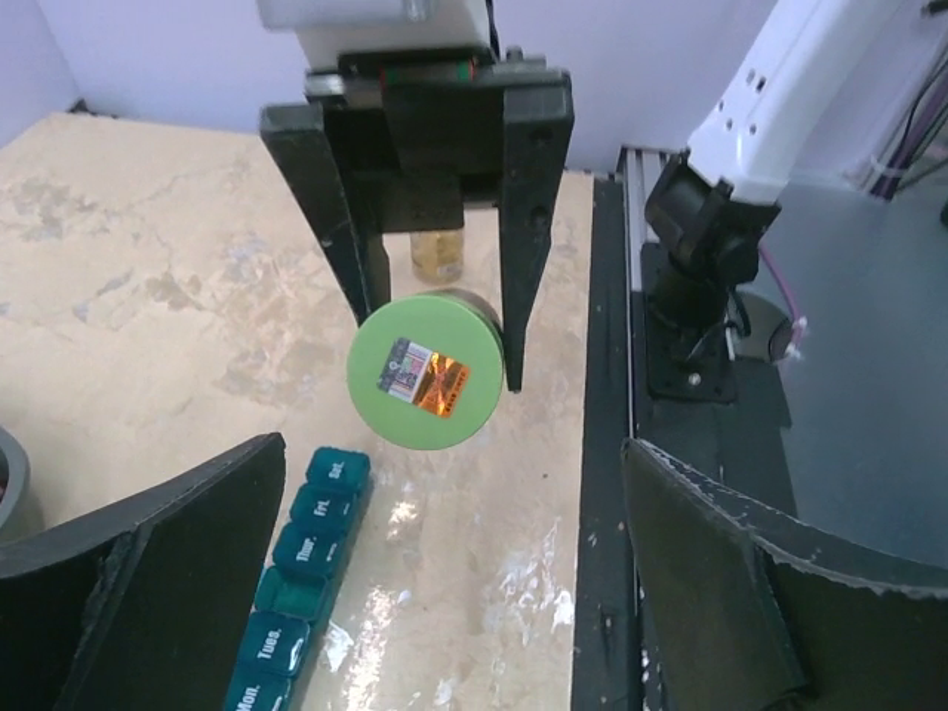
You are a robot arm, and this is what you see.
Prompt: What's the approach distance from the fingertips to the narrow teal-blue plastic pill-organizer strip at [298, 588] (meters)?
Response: 0.049

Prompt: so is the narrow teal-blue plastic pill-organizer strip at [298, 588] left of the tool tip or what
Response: Yep.

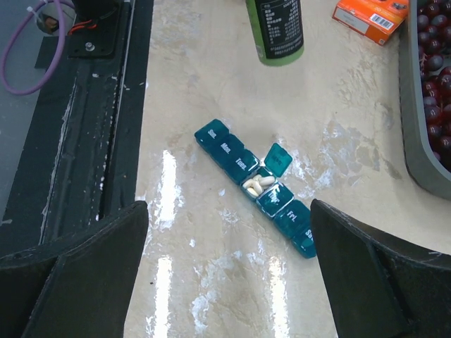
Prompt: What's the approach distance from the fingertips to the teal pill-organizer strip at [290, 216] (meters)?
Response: 0.078

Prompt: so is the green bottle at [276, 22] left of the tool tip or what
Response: Nope.

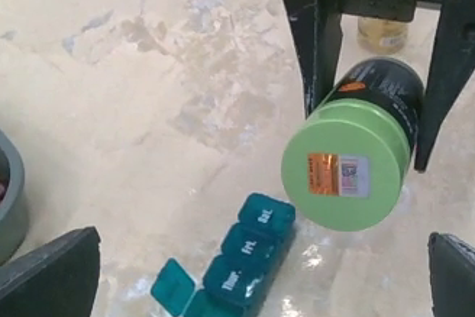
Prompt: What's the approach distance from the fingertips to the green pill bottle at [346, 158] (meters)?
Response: 0.065

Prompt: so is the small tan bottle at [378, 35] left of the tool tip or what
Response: Nope.

